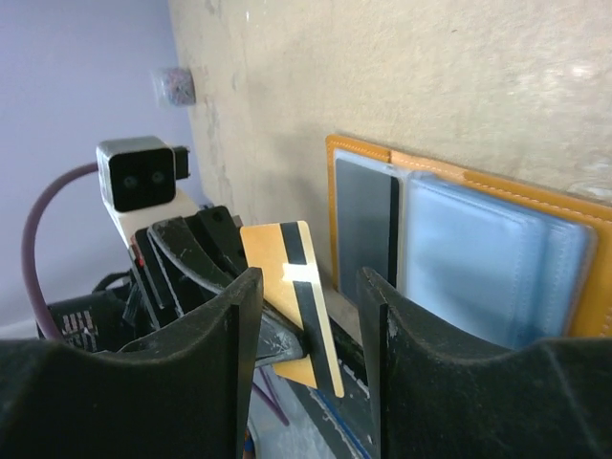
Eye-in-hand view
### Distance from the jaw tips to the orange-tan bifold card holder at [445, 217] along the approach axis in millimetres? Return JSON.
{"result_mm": 6}

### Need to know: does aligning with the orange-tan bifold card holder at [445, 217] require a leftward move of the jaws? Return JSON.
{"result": false}

